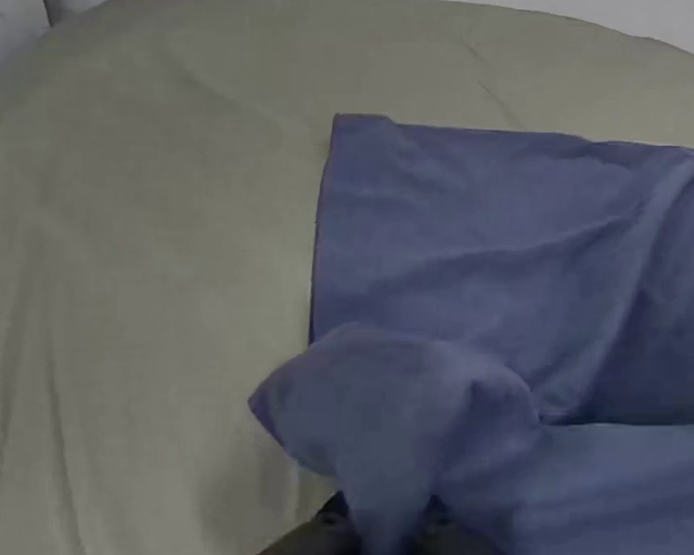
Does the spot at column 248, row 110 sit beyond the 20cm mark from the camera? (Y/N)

Y

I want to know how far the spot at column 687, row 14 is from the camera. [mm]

Looks like 761mm.

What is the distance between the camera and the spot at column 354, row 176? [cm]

Maybe 33.4cm.

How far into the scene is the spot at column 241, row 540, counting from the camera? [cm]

That's 17.4cm.

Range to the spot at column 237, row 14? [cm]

The camera is 69.0cm from the spot at column 237, row 14.

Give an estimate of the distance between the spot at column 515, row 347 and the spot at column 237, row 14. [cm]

I get 72.2cm.

